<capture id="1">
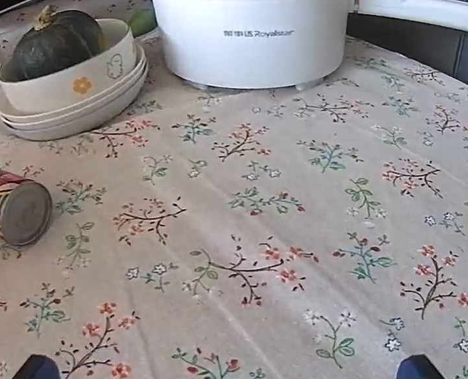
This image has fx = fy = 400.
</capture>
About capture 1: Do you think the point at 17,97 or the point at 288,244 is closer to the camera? The point at 288,244.
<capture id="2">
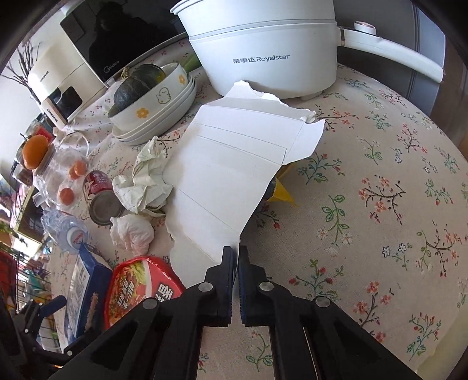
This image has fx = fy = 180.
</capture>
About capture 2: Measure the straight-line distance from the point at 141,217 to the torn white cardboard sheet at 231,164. Roughly 11 cm.
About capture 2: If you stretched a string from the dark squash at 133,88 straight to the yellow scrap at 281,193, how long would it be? Roughly 25 cm.
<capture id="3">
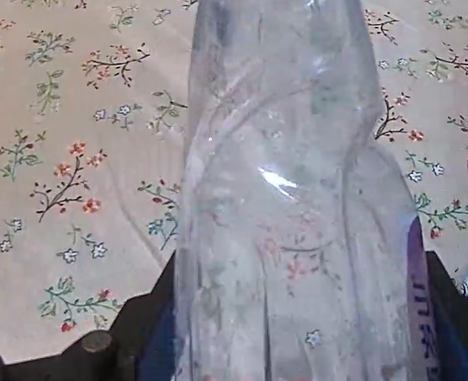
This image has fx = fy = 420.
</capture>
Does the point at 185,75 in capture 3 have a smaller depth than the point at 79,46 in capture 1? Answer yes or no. Yes.
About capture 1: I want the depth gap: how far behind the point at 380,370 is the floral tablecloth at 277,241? Roughly 7 cm.
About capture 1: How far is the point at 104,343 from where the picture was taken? Roughly 22 cm.
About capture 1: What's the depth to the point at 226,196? Roughly 30 cm.
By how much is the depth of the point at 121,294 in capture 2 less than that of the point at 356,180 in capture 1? 17 cm.
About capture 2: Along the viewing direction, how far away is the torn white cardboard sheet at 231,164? Roughly 14 cm.
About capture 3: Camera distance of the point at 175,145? Roughly 27 cm.
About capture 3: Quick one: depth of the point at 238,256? Roughly 9 cm.
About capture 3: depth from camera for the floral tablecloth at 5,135 Roughly 27 cm.
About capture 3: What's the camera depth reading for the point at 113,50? Roughly 31 cm.
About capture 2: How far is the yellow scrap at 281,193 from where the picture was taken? Roughly 14 cm.
